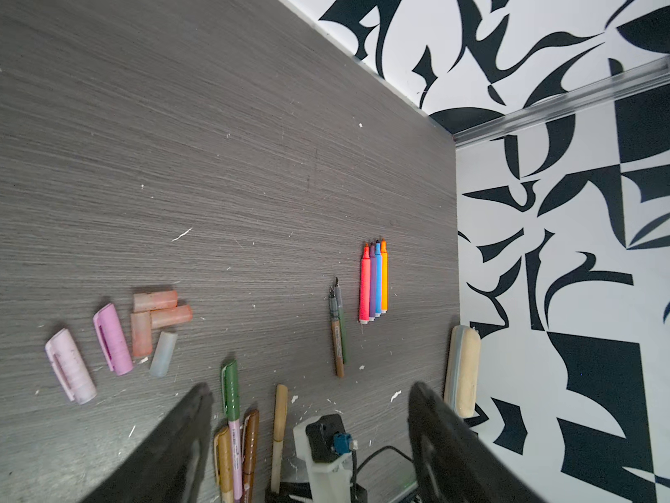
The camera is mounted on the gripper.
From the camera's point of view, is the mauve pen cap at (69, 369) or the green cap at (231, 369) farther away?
The green cap
